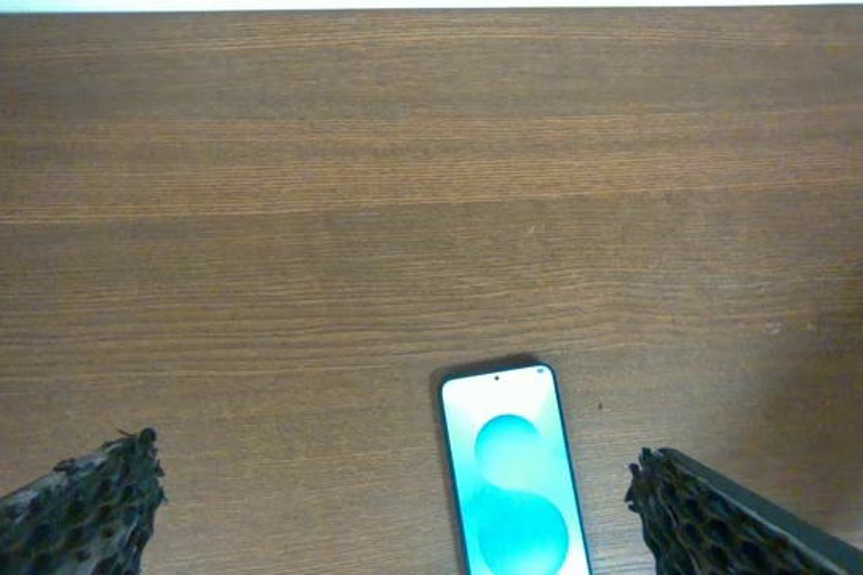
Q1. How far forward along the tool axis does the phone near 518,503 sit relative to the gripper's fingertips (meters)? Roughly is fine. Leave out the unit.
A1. 0.16

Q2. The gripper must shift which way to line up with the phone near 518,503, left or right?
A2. right

